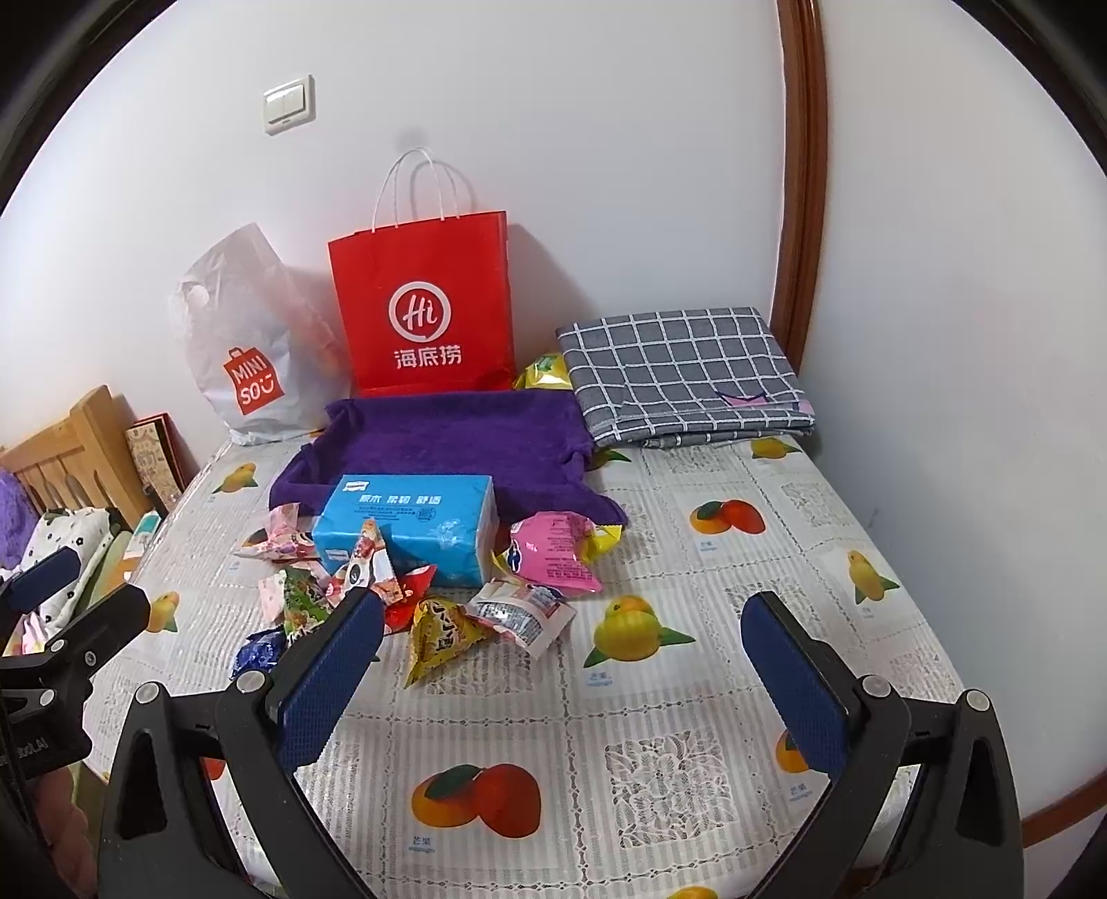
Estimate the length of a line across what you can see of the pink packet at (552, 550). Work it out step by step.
Physical size ≈ 5.7 cm
Edge pixels: (552, 512), (552, 586)
Size in the image = 586 - 512 = 74 px
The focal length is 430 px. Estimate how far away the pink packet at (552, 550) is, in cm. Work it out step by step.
Distance from the camera = focal length × physical size / size in the image = 430 × 5.7 / 74 = 33.1 cm
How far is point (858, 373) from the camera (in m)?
0.511
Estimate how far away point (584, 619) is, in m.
0.322
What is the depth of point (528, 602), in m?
0.305
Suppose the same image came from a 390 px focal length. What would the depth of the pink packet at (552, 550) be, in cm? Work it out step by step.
Distance from the camera = focal length × physical size / size in the image = 390 × 5.7 / 74 = 30.0 cm
